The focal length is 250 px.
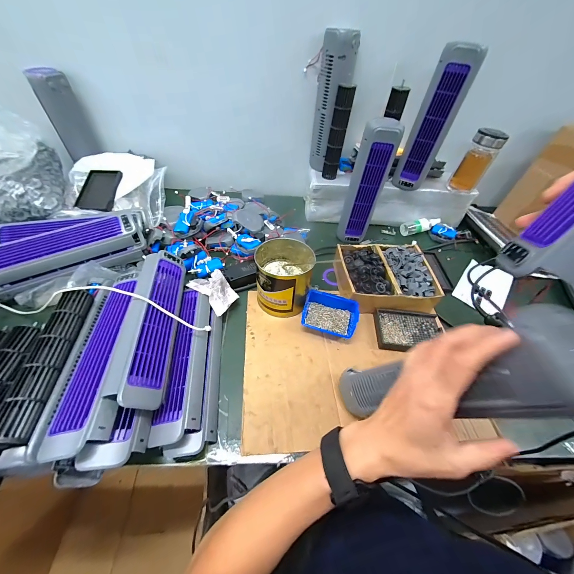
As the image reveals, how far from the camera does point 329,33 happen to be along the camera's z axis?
0.55 metres

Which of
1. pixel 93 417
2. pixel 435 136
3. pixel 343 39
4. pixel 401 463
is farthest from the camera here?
pixel 435 136

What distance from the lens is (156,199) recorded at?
65.6 cm

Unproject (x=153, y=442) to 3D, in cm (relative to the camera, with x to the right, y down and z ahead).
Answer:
(-18.5, 21.6, 34.1)

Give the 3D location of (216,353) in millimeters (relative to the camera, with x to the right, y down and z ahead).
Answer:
(-132, 124, 461)

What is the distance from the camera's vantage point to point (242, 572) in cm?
21.8

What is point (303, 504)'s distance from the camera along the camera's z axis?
24.3 centimetres

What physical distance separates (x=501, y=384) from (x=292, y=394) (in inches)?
12.00

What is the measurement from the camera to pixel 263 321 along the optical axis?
1.728 feet

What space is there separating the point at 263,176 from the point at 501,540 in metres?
1.14

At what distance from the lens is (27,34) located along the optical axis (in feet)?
3.38

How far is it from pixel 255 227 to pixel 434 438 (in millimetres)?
568

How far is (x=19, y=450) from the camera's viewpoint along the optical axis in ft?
0.97

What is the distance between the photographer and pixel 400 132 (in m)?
0.51

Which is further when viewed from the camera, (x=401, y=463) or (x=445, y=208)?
(x=445, y=208)

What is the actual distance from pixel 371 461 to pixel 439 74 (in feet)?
2.45

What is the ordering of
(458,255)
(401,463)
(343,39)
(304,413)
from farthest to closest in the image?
(458,255)
(343,39)
(304,413)
(401,463)

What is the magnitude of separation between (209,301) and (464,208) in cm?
81.3

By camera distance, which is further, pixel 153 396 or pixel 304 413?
pixel 304 413

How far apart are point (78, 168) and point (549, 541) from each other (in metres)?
1.57

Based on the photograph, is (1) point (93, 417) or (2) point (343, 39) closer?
(1) point (93, 417)

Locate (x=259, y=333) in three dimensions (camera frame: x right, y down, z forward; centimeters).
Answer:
(-5.6, 9.6, 50.6)

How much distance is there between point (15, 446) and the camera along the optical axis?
0.962 ft
